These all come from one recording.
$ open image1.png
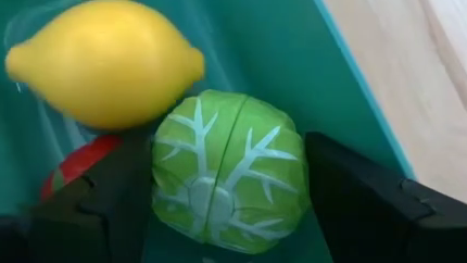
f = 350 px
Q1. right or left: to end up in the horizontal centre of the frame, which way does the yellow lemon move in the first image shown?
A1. right

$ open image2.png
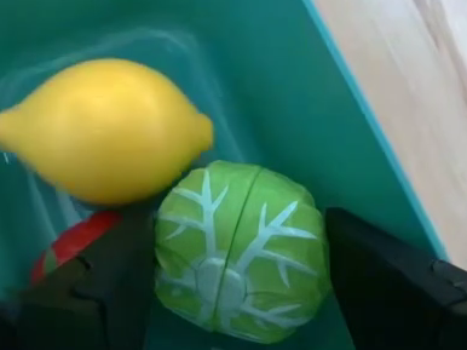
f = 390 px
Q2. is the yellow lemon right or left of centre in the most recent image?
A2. left

